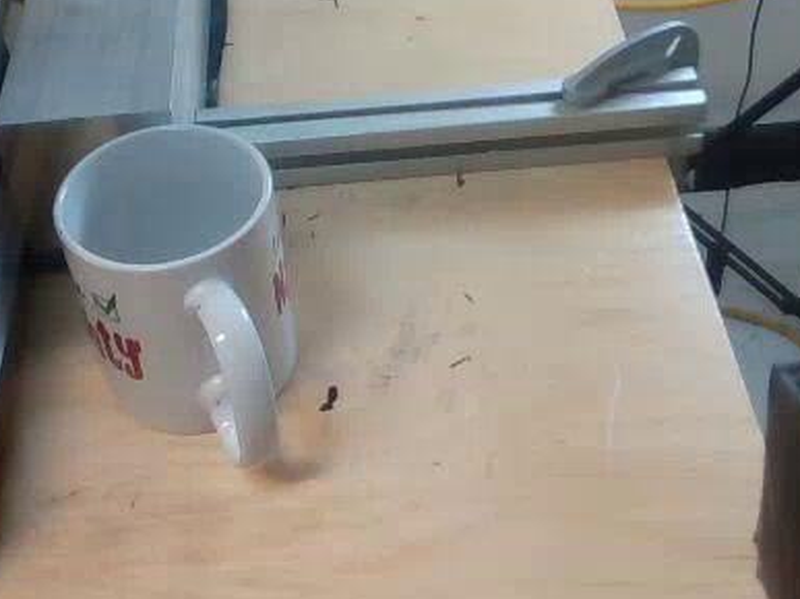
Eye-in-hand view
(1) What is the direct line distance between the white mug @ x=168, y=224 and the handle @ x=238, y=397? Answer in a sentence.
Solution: The real-world distance between the white mug @ x=168, y=224 and the handle @ x=238, y=397 is approximately 4.2 inches.
